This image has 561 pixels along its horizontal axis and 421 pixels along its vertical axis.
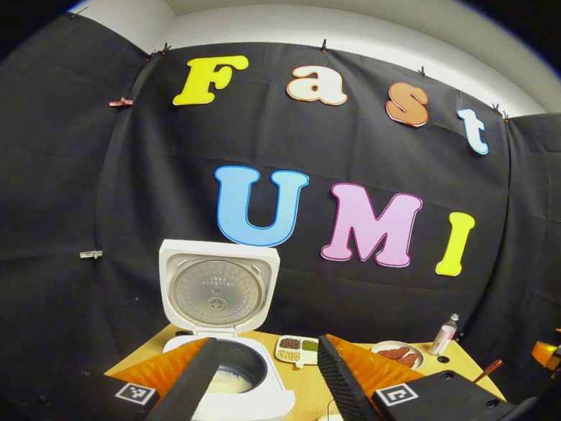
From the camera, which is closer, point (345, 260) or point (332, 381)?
point (332, 381)

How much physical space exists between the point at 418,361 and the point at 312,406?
413 mm

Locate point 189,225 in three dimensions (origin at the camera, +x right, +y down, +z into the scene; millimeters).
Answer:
(-327, 56, 788)

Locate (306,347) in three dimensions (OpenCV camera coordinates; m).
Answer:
(0.096, 0.508, 0.635)

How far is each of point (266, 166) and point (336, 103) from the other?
392mm

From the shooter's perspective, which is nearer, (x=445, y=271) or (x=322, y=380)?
(x=322, y=380)

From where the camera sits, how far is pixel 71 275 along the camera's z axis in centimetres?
56.5

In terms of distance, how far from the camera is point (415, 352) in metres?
0.561

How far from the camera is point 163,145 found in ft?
2.605

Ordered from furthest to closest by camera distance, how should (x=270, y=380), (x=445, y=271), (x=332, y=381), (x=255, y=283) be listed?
(x=445, y=271)
(x=255, y=283)
(x=270, y=380)
(x=332, y=381)

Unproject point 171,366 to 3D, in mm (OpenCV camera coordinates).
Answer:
(-56, 91, 84)

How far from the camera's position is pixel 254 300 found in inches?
18.01

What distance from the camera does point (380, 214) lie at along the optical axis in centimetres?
75.6

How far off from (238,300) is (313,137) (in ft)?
2.119

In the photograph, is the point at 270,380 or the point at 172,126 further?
the point at 172,126

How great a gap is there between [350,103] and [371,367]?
916 millimetres

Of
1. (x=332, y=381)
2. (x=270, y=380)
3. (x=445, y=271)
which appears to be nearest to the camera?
(x=332, y=381)

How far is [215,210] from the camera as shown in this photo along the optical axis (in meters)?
0.784

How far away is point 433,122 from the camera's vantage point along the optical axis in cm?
73.7

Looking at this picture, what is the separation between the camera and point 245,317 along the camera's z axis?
18.33 inches

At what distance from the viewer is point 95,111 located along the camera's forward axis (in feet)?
2.043

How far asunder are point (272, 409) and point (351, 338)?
63.3 cm

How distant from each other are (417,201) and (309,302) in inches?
22.43
